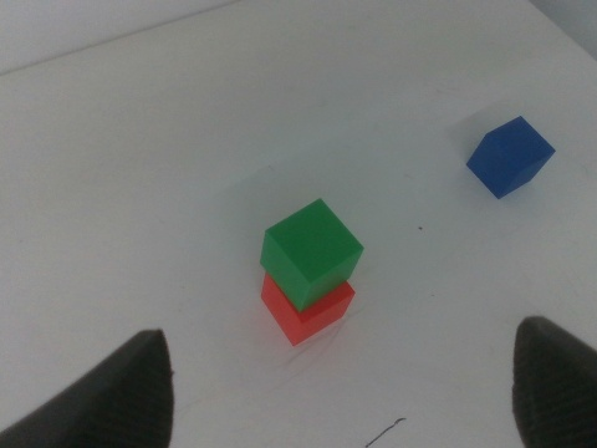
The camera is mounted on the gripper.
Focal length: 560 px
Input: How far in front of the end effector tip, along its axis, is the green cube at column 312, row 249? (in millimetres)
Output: 248
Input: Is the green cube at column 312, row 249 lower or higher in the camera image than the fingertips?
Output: higher
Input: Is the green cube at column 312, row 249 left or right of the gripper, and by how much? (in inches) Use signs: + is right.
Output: -0.6
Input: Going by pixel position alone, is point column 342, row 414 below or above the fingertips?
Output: below
